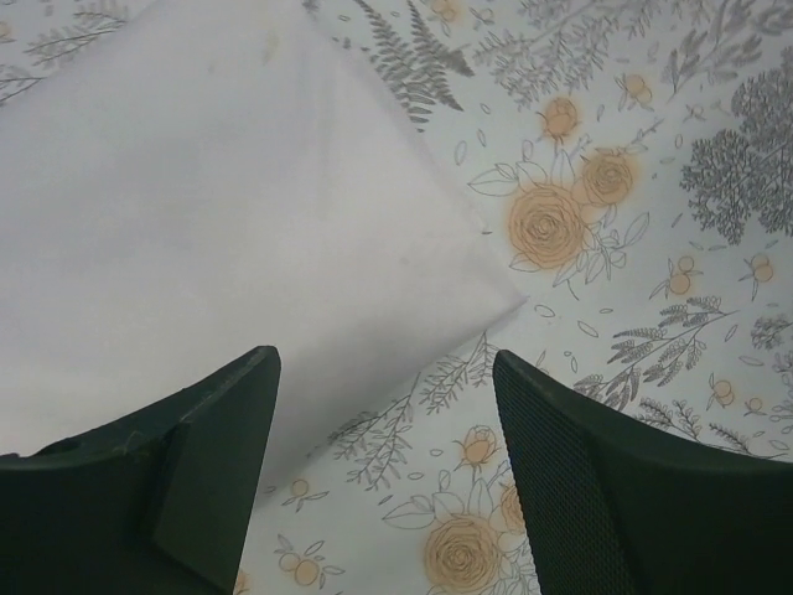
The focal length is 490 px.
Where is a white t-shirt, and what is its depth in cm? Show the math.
Pixel: (212, 237)
Opposite edges: (53, 76), (318, 444)
Size in the image = sqrt((318 - 53)^2 + (444 - 76)^2) = 453 px
Physical size ≈ 21.7 cm
Depth = focal length * physical size / size in the image = 490 * 21.7 / 453 = 23.5 cm
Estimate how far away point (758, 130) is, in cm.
25.6
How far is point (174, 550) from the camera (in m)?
0.080
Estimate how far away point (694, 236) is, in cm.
25.3
